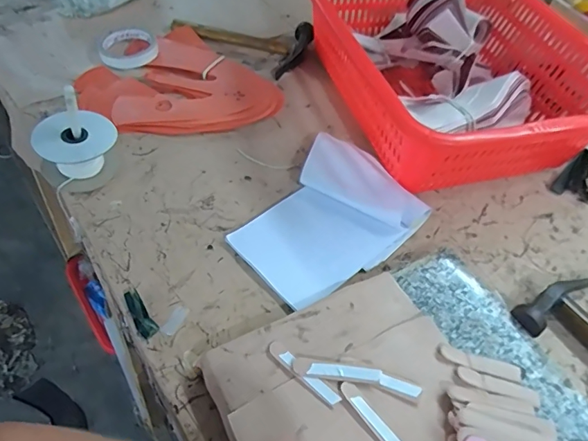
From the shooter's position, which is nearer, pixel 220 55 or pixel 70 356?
pixel 220 55

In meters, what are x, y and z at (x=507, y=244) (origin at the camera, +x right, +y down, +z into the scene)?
(0.256, 0.029, 0.572)

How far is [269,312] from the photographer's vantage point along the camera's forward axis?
0.47 meters

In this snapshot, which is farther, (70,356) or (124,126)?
(70,356)

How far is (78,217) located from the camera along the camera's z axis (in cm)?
51.9

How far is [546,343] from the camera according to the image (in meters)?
0.49

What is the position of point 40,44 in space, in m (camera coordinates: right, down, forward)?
(-0.387, -0.268, 0.683)

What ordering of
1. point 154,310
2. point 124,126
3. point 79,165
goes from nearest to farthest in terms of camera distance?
point 154,310 → point 79,165 → point 124,126

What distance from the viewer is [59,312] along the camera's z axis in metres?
1.18

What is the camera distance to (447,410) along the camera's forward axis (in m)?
0.41

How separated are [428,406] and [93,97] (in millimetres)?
553

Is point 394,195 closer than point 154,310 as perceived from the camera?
No

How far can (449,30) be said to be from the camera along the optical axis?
672 mm

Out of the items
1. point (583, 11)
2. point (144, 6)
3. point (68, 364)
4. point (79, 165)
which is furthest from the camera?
point (68, 364)

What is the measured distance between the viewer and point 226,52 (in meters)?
0.74

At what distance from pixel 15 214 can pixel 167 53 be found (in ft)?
2.85

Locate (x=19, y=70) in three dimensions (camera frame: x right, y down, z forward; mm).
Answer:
(-391, -213, 637)

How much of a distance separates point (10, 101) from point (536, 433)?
71.1 centimetres

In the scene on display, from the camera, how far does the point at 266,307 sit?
474mm

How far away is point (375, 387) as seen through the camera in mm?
414

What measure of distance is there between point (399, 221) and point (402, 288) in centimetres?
8.1

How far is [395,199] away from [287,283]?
0.557 ft

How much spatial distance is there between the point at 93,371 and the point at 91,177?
72.3cm
